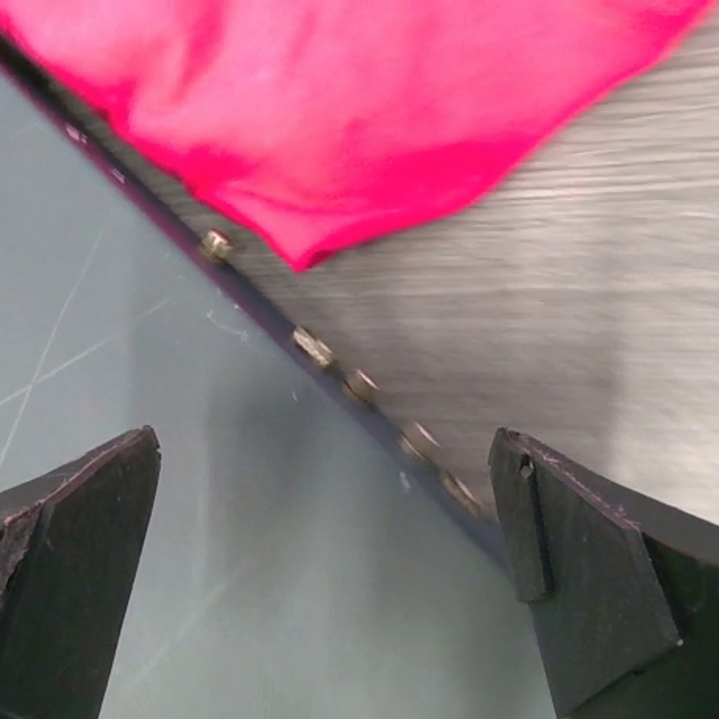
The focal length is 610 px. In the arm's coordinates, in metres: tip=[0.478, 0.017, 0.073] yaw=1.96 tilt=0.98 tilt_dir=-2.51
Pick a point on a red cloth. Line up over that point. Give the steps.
Red cloth: at (335, 124)
Where the gripper would land: (344, 445)
Gap right in the image: about -0.010 m
Gap up in the image: about 0.099 m
Image right, in the arm's axes = (cos(yaw), sin(yaw)) = (cos(1.96), sin(1.96)) = (-0.379, 0.925)
Image up, in the arm's axes = (-sin(yaw), cos(yaw)) = (-0.925, -0.379)
Move = gap right * image right + gap up * image up = -0.010 * (-0.379, 0.925) + 0.099 * (-0.925, -0.379) = (-0.088, -0.047) m
Goal = tip + move = (0.478, 0.017) + (-0.088, -0.047) = (0.390, -0.030) m
Length of the move = sqrt((-0.088)^2 + (-0.047)^2) = 0.100 m
Lined up before moving (within 0.02 m)? 0.100 >= 0.02, so no
